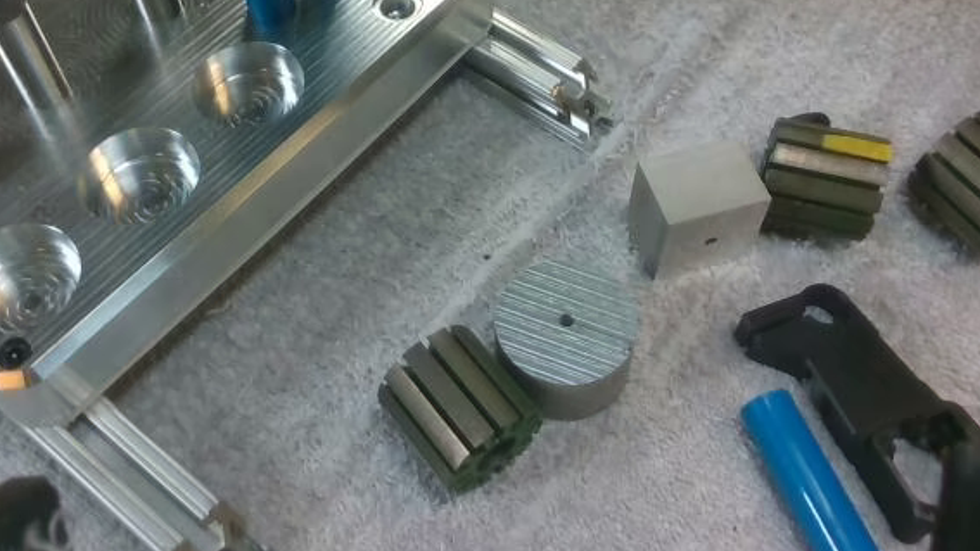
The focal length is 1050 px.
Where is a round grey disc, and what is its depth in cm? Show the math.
Location: (564, 318)
Opposite edges: (543, 414), (579, 270)
Apparent span = sqrt((579 - 543)^2 + (414 - 270)^2) = 148 px
Physical span ≈ 5.0 cm
Depth = focal length * physical span / apparent span = 1050 * 5.0 / 148 = 35.5 cm
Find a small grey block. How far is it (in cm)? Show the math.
Location: (699, 206)
Opposite edges: (629, 224), (763, 186)
Apparent span = sqrt((763 - 629)^2 + (224 - 186)^2) = 139 px
Physical span ≈ 5.0 cm
Depth = focal length * physical span / apparent span = 1050 * 5.0 / 139 = 37.8 cm
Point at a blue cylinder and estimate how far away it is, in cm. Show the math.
Location: (802, 474)
Opposite edges: (786, 504), (835, 477)
Apparent span = sqrt((835 - 786)^2 + (504 - 477)^2) = 56 px
Physical span ≈ 1.7 cm
Depth = focal length * physical span / apparent span = 1050 * 1.7 / 56 = 31.9 cm
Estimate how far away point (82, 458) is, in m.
0.332
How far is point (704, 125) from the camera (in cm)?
42.7
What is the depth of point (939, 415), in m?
0.340
